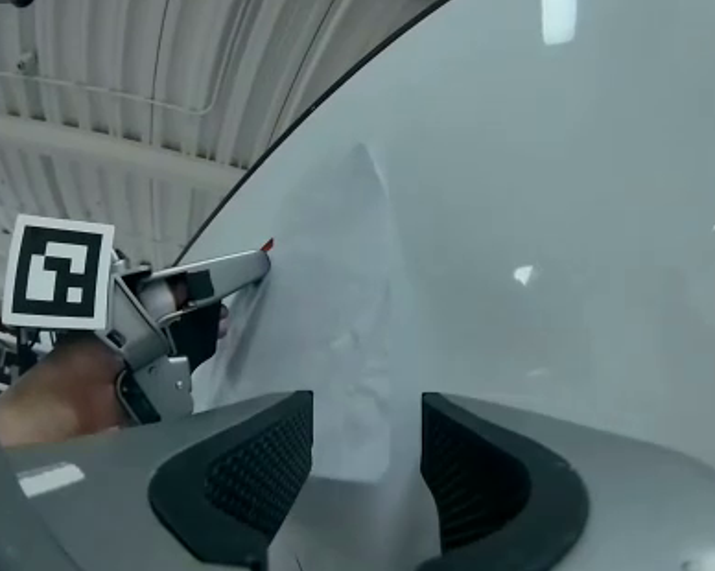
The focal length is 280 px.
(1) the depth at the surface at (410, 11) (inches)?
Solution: 38.1 in.
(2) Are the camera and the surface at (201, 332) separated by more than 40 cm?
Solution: No.
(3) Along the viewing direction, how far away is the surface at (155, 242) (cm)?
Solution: 231.7 cm.
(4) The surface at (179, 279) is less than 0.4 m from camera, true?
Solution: Yes.
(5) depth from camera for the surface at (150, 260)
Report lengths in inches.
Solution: 100.8 in.
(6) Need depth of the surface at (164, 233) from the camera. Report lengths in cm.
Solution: 222.0 cm.
